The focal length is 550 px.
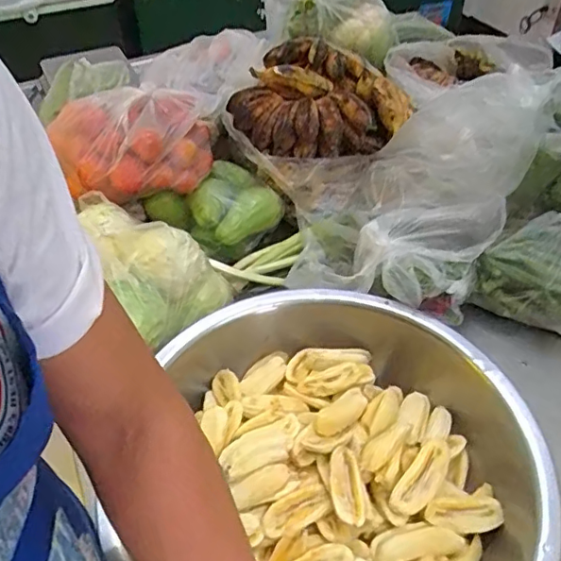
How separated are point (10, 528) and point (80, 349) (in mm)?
109

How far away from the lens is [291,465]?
23.50 inches

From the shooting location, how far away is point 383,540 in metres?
0.571

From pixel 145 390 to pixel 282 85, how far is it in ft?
2.092

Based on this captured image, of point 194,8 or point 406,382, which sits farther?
point 194,8

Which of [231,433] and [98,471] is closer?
[98,471]

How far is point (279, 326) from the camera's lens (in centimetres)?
77.3

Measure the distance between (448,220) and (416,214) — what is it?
0.043m

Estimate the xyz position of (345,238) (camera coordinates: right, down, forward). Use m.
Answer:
(0.097, -0.063, 0.822)

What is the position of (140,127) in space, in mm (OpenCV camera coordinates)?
(-200, -218, 787)

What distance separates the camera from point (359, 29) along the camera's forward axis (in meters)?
0.946

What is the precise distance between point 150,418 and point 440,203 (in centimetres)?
53.0

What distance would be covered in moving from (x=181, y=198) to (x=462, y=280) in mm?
442

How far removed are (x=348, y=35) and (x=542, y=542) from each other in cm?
80.5

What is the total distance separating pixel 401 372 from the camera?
720 millimetres

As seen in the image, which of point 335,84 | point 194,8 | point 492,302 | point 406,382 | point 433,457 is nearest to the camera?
point 433,457

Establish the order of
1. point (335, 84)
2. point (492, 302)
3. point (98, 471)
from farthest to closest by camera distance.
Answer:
point (335, 84), point (492, 302), point (98, 471)

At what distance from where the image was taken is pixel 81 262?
0.320 m

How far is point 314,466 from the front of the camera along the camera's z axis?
0.600m

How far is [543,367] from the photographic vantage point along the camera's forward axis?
2.639ft

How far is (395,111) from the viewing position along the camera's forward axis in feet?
2.860

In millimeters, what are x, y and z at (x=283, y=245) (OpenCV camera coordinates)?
(5, -56, 869)

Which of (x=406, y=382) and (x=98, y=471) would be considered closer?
(x=98, y=471)
